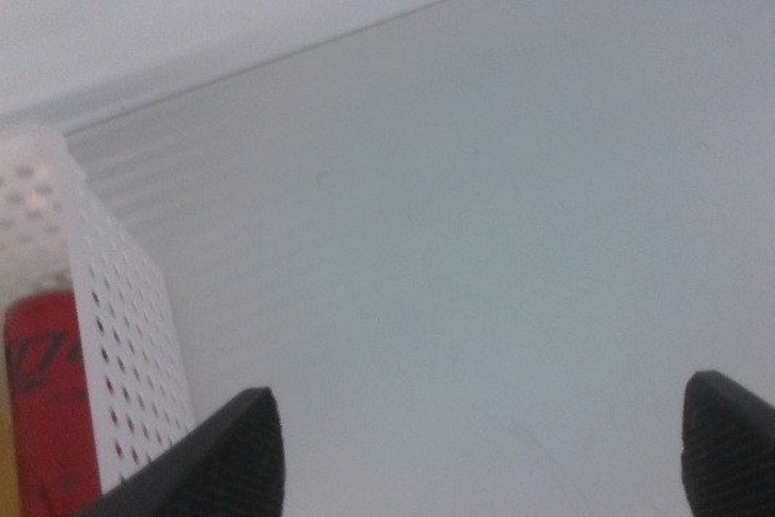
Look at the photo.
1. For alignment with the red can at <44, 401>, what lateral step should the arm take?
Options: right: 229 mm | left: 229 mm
left: 229 mm
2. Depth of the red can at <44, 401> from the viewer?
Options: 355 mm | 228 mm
355 mm
